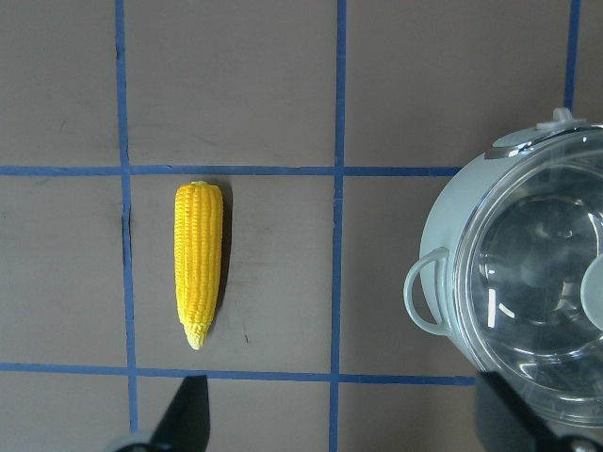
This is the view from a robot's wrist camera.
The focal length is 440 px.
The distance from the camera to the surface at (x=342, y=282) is 48.9 cm.
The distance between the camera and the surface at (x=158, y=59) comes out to 47.3 cm.
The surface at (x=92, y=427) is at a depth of 52.4 cm.
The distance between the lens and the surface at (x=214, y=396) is 51.2 cm.
